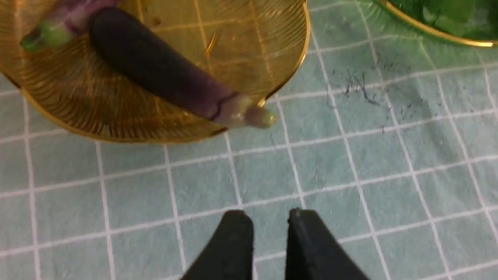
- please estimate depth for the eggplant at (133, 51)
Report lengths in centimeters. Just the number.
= 37.8
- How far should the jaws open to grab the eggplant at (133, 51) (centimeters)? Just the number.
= 3.4
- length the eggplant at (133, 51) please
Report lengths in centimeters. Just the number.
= 14.0
